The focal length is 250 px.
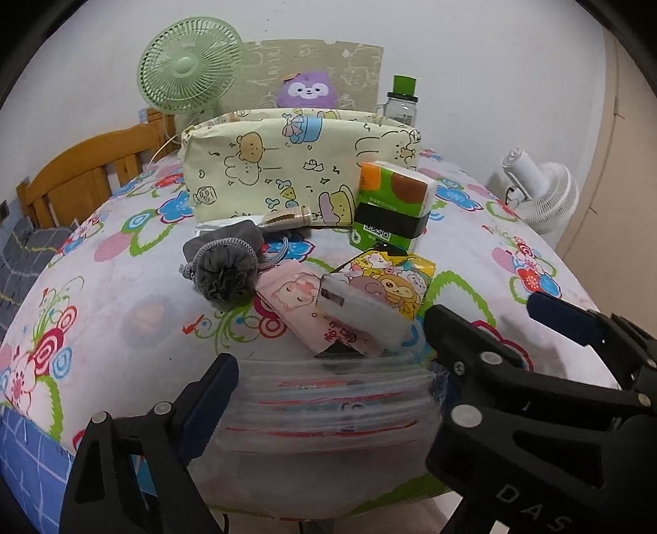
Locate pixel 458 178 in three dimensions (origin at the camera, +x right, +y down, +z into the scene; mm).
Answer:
(246, -208, 409)

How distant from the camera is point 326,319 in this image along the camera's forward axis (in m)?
0.140

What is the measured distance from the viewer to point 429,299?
17.1 centimetres

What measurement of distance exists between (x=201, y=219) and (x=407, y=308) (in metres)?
0.192

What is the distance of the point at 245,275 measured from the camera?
5.74 inches

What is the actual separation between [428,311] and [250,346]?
0.097 metres

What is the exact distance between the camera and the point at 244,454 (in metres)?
0.093

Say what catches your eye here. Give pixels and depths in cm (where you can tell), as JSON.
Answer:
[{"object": "clear bag", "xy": [329, 411]}, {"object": "pink pack", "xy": [312, 312], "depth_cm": 14.4}]

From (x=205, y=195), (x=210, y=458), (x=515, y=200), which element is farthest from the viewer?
(x=515, y=200)

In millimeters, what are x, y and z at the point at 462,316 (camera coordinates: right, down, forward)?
(93, 21, 162)

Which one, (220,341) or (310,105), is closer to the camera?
(220,341)

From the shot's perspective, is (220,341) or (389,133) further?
(389,133)

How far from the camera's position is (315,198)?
7.94 inches

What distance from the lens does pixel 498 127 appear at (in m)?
0.573

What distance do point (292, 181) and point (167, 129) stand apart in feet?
1.980

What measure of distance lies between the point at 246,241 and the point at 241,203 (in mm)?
62

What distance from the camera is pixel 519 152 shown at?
1.654ft

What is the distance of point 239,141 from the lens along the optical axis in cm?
15.6
